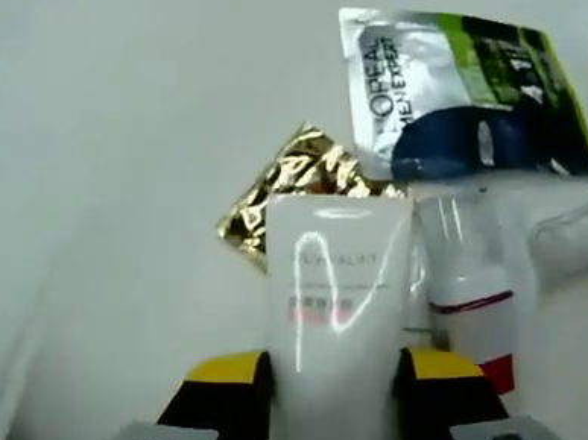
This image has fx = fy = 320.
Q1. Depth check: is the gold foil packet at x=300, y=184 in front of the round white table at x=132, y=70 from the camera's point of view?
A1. Yes

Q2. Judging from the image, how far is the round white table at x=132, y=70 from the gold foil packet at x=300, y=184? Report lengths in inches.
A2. Approximately 5.6 inches.

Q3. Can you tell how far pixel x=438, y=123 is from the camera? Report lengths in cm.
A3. Somewhere near 14.3 centimeters.

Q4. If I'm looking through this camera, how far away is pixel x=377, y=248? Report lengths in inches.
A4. About 4.5 inches.

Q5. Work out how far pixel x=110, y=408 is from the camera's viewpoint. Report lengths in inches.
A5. The camera is 5.0 inches from pixel x=110, y=408.

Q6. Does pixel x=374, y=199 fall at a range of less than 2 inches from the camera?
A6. No

